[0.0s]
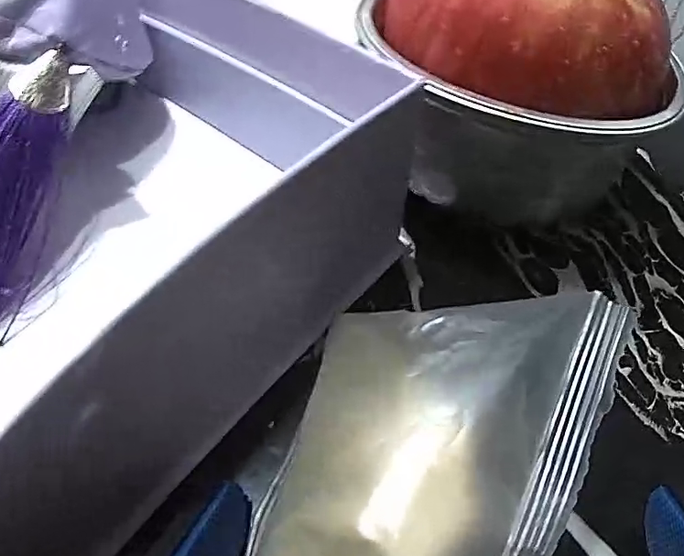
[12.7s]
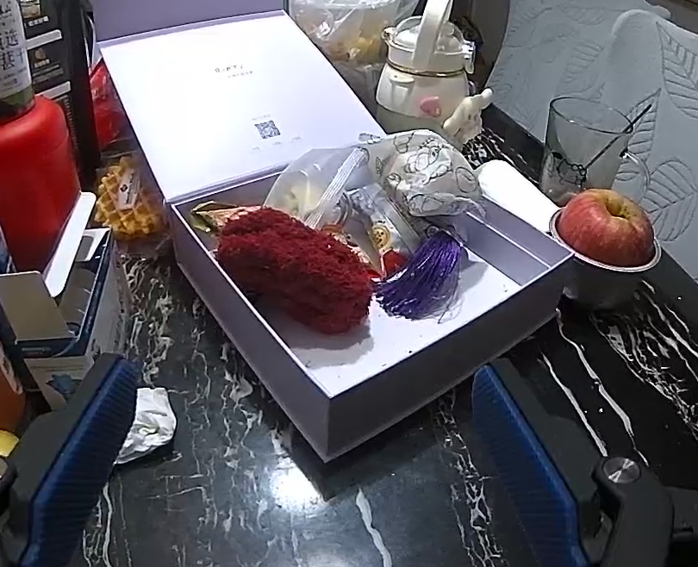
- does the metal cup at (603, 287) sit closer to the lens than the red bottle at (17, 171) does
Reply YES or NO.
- NO
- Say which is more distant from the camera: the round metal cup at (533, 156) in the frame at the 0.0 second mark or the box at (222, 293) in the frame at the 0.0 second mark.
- the round metal cup
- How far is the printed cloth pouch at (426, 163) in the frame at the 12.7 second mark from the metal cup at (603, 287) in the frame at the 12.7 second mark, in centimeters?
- about 17cm
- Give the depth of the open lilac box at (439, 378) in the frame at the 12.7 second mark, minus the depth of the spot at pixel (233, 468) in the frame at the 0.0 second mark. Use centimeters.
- 19cm
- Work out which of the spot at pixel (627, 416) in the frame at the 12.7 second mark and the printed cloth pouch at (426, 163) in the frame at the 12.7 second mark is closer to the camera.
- the spot at pixel (627, 416) in the frame at the 12.7 second mark
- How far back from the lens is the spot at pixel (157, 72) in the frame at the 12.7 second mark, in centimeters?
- about 45cm
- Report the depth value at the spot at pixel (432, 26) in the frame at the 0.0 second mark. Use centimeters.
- about 12cm
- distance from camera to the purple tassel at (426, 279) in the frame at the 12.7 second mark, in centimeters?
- about 38cm
